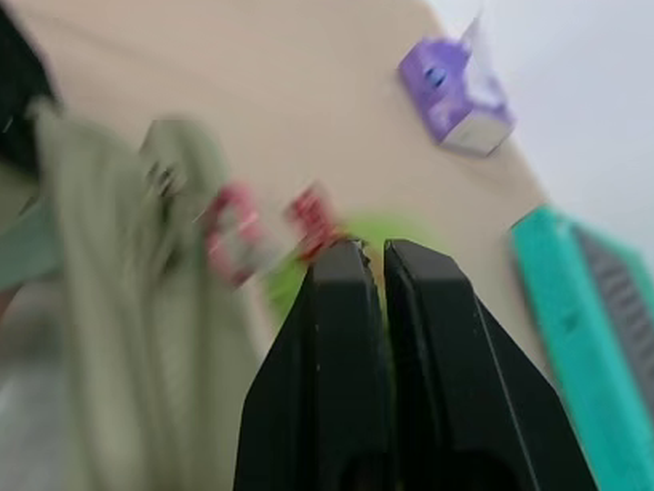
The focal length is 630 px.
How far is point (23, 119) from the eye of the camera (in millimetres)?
189

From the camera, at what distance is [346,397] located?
6.5 centimetres

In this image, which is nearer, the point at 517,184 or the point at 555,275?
the point at 555,275

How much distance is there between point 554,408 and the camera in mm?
68

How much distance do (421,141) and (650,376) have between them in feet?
0.994

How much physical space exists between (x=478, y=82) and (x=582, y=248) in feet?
0.680

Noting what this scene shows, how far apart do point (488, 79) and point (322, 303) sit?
66.7 cm

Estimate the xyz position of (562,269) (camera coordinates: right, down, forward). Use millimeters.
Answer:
(205, 20, 568)

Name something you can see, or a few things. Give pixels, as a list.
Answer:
- keychain (312, 215)

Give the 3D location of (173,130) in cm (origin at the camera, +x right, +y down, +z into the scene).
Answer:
(-4.2, -3.2, 17.3)

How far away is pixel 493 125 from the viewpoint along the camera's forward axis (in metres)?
0.695

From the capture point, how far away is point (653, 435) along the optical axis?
0.490 m

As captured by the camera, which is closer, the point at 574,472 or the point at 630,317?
the point at 574,472

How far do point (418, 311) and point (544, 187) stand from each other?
0.756m

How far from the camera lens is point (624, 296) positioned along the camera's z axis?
0.597 meters

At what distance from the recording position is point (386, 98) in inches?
26.82

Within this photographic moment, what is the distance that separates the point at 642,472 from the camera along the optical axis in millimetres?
461

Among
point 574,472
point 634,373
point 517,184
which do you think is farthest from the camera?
point 517,184
